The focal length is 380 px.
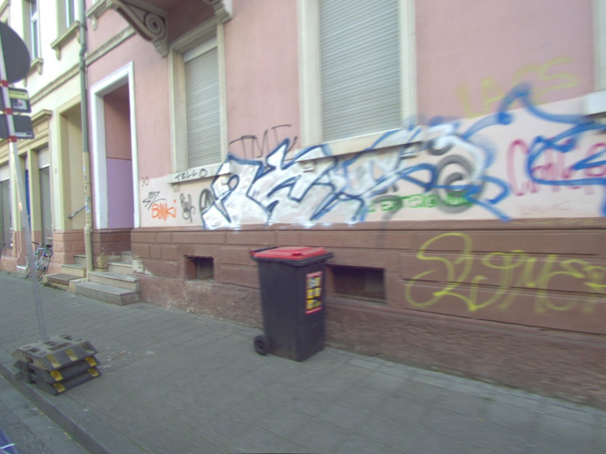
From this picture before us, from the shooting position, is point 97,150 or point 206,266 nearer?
point 206,266

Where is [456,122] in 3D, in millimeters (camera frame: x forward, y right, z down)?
(3220, 1265, -840)

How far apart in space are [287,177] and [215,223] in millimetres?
1365

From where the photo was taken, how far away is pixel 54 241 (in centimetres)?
869

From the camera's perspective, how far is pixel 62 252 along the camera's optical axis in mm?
8451

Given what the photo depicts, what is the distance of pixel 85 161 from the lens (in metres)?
7.33

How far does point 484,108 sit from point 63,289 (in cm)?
805

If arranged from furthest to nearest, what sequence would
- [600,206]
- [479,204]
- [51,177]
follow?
[51,177] → [479,204] → [600,206]

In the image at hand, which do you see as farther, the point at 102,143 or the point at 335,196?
the point at 102,143

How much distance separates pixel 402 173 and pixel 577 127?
1263mm

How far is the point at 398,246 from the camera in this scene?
3487 mm

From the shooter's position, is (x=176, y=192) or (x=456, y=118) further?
(x=176, y=192)

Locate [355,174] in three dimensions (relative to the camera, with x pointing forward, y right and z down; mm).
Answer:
(3796, 516, -501)

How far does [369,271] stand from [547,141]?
5.99 feet

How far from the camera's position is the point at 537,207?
2935 mm

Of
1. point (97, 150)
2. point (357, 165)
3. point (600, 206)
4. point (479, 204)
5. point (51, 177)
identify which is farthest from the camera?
point (51, 177)

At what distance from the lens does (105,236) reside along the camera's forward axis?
24.0ft

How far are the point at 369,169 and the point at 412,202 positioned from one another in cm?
54

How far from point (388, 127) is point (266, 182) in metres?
1.54

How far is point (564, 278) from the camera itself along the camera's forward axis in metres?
2.75

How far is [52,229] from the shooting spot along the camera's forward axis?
10287 mm

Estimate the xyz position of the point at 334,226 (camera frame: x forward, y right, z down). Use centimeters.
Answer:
(392, 32, 0)

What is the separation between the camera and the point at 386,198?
363cm
